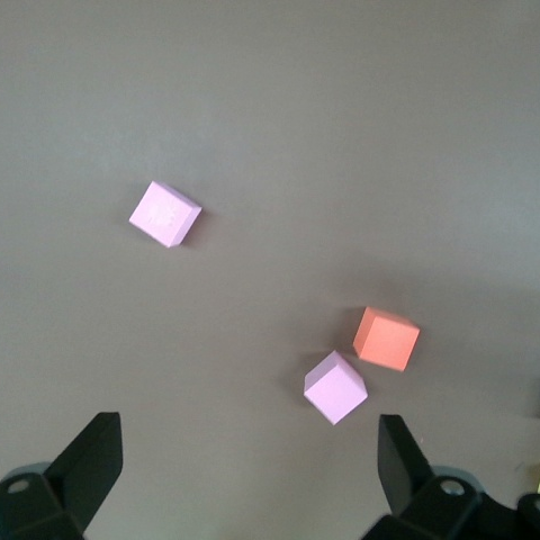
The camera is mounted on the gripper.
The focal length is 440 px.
Compared with the pink cube near 164,214, is the small red foam block near 387,336 on the right or the left in the picture? Answer in JSON.

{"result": "right"}

In this gripper camera view, is the pink cube near 164,214 narrow enough to fit between fingers that open to 3cm? Answer in JSON.

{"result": false}

As seen in the frame, should the small red foam block near 387,336 be carried up or down to reach the pink cube near 164,214? Answer in JSON.

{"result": "up"}

